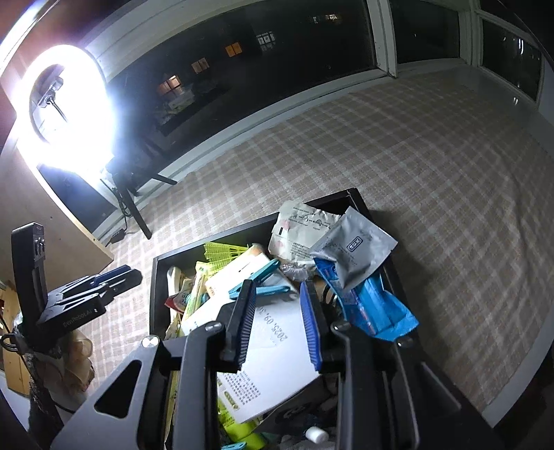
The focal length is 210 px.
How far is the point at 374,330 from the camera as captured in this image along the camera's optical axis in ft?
0.522

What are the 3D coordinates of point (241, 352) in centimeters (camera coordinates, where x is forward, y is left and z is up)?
(7.3, 1.4, -4.8)

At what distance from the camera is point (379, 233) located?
0.670 feet

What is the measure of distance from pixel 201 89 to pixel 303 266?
43.7 cm

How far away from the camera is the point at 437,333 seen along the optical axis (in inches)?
6.73

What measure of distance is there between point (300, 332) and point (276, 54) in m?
0.546

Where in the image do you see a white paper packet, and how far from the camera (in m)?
(301,232), 0.245 m

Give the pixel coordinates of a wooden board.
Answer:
[52, 222]

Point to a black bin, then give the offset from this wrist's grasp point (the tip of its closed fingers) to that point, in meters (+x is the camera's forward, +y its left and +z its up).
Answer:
[163,258], offset (0.159, 0.175, -0.007)

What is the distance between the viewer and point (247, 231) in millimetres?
268

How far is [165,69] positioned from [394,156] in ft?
1.608

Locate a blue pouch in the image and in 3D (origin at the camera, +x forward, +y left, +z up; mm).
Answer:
(374, 308), at (171, -88, -72)

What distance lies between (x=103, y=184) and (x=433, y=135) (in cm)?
73.1

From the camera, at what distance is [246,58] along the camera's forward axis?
36.5 cm

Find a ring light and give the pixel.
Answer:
(66, 107)

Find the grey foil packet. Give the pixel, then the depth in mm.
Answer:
[353, 253], 210 mm

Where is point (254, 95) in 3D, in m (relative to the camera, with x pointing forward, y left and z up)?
(0.444, 0.058, 0.329)

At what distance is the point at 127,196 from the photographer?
346 millimetres

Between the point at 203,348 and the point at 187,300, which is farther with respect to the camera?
the point at 187,300

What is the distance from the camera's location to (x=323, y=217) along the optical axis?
0.242 meters

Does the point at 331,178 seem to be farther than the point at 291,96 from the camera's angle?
No

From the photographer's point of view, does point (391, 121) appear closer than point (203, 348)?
No

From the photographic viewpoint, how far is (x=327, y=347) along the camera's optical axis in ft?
0.236
